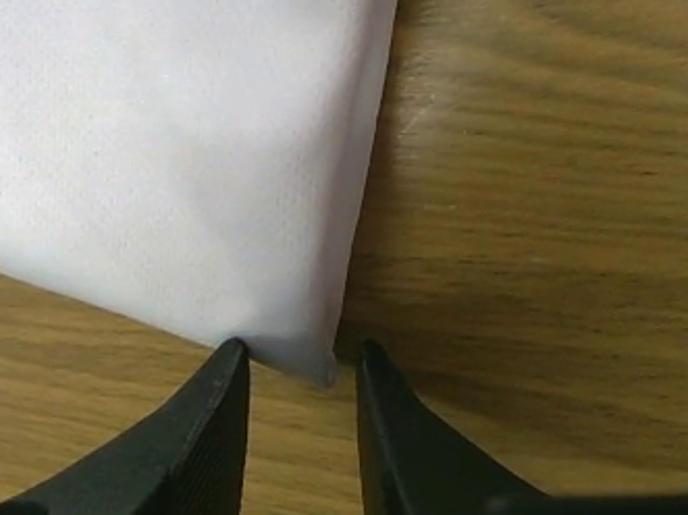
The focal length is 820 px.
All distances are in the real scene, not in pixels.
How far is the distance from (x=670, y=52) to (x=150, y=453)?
84 millimetres

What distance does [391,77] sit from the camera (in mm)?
126

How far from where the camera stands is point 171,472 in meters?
0.087

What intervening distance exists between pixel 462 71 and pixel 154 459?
70 mm

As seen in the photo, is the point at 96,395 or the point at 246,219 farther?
the point at 96,395

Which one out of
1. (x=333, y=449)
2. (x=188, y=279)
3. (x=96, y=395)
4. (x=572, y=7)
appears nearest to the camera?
(x=572, y=7)

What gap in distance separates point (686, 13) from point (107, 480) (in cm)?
9.1

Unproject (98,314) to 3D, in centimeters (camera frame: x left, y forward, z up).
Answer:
(5.4, 17.8, -1.2)

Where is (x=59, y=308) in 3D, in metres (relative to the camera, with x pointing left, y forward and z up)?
(0.064, 0.182, -0.011)

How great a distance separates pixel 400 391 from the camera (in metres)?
0.117

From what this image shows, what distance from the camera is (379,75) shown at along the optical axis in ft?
0.401

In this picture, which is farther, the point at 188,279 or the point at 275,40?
the point at 188,279

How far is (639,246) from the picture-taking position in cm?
12.2

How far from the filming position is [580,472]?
144 mm

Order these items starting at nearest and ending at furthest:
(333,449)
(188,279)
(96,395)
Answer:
(188,279), (333,449), (96,395)

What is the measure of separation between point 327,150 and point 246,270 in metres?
0.027

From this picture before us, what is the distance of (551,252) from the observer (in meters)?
0.128

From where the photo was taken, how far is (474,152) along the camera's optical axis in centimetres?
12.6

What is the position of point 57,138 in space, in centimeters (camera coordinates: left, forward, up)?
(4.9, 13.8, 2.0)

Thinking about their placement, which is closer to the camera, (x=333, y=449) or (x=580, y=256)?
(x=580, y=256)

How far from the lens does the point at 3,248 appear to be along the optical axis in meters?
0.152

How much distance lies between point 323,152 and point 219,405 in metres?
0.040
